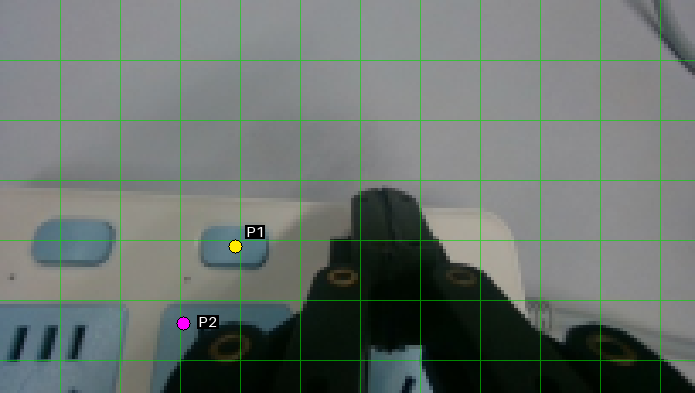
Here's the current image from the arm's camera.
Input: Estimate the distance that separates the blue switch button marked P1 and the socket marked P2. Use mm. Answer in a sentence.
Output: I'd say 24 millimetres.
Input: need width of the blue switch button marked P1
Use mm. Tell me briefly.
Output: Something like 11 millimetres.
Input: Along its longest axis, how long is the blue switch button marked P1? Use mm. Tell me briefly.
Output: Somewhere around 19 millimetres.
